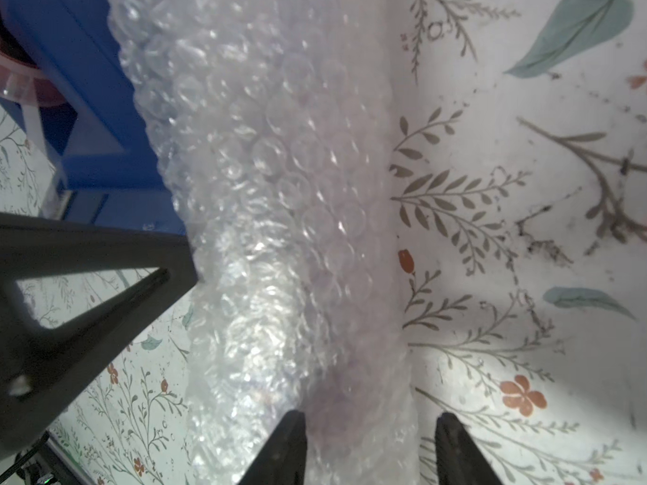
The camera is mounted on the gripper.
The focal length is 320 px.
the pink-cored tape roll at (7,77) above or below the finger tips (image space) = above
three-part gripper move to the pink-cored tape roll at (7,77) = left 16.9 cm, then up 9.0 cm, then forward 10.0 cm
